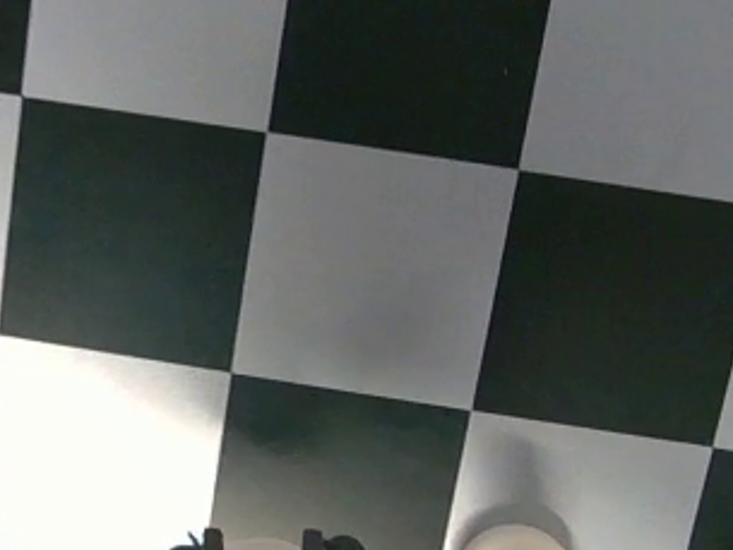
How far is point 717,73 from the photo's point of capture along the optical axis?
12.0cm

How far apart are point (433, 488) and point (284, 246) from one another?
38 mm

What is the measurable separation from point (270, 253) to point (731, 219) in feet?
0.188

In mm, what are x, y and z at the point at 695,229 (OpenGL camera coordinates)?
(40, 6, -123)

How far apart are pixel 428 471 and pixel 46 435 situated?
51mm

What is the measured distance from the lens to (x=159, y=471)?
12.3 cm

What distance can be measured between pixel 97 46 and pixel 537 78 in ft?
0.178

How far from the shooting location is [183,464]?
0.124 m

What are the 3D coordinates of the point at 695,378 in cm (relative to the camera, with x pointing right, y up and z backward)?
(4.1, -1.3, -12.6)

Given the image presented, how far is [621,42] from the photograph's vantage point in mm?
118

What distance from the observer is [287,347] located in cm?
12.2

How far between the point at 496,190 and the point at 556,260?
1.2 cm

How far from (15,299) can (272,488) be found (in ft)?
0.138

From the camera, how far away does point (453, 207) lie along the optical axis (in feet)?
0.394

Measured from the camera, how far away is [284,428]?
0.124m

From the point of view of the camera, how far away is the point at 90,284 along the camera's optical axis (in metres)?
0.118

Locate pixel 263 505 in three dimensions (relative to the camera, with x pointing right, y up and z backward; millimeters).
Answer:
(-14, -31, -125)

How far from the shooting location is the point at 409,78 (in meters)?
0.117
